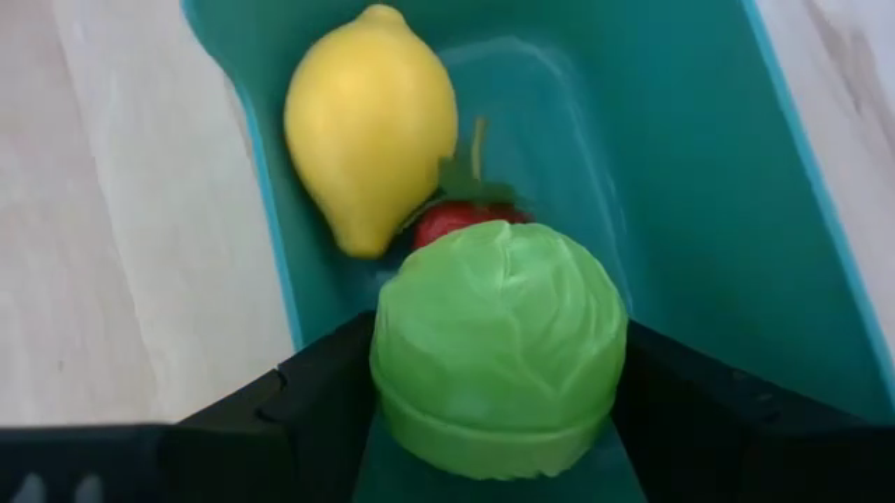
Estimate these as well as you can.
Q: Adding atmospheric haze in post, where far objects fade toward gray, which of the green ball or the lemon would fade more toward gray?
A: the lemon
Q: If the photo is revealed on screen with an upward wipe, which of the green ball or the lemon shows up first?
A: the green ball
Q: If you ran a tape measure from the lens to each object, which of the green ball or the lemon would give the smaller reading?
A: the green ball
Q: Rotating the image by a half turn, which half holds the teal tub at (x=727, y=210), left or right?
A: left
